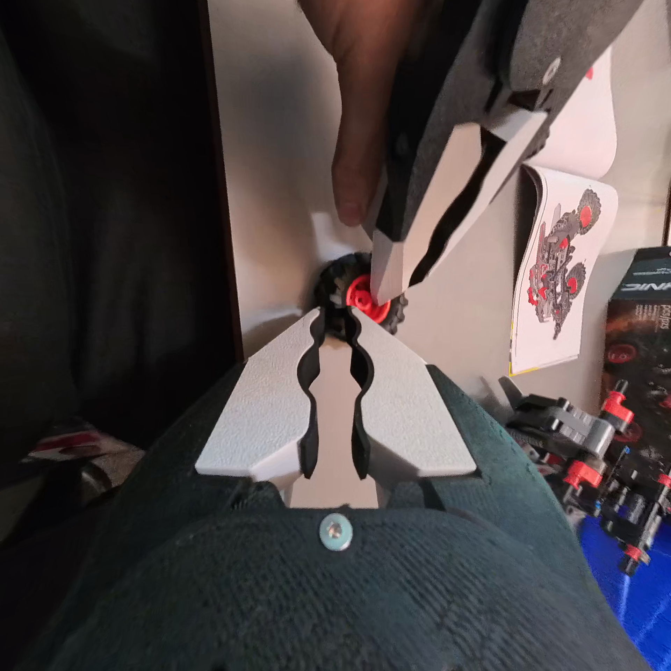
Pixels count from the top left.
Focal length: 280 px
**distance from the half-built model at 588,468 to the spot at pixel 161,83, in cm? Roughly is fine.**
34 cm

**What's farther from the viewpoint: the spot at pixel 186,405 or the half-built model at 588,468?**
The spot at pixel 186,405

**Where along the depth axis is the spot at pixel 177,1, counting from the camera, in cm? Roughly is fine.**
14 cm

**how far away is the spot at pixel 145,174 from the camera in this shot
Use cm. Roughly is fine.**
16 cm

**How much larger is the depth of the spot at pixel 529,307 than that of the spot at pixel 161,83, in cm? Roughly is fine.**
12 cm

**Find the depth of the spot at pixel 359,318. Use cm. Roughly is fine.**
12 cm

**What's the z-distance of the spot at pixel 370,312 from the camera, in cm? Roughly is fine.**
17 cm

